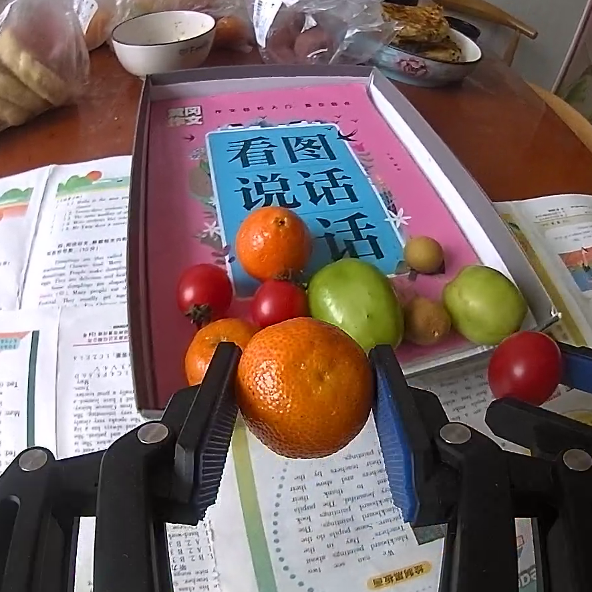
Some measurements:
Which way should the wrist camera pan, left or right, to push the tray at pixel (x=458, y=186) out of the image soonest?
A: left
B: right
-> A
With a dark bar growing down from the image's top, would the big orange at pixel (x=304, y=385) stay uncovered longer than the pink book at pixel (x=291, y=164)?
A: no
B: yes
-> B
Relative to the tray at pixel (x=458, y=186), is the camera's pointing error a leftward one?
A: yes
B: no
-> A
